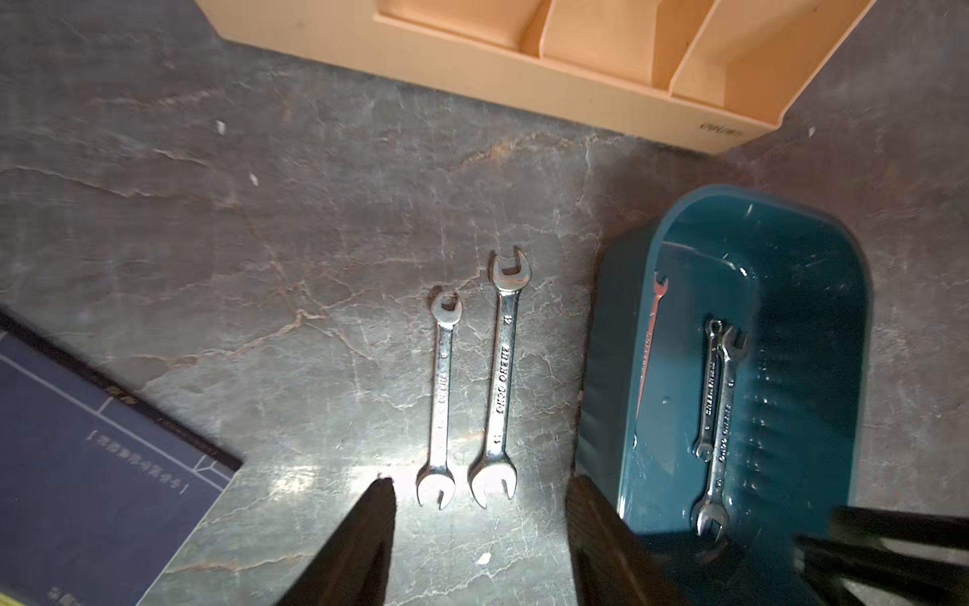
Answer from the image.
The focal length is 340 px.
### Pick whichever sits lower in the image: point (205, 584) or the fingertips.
Point (205, 584)

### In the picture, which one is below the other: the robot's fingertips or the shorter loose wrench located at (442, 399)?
The robot's fingertips

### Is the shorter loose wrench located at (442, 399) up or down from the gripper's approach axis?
Down

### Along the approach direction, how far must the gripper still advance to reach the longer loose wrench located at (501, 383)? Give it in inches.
4.2 inches

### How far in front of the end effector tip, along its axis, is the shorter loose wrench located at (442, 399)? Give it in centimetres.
9.7 centimetres

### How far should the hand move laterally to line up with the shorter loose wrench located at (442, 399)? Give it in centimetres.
Left by 2.4 centimetres

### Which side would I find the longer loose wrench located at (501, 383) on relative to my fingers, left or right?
Right

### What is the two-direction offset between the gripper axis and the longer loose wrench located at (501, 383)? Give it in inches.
Right by 0.5 inches, down by 2.1 inches

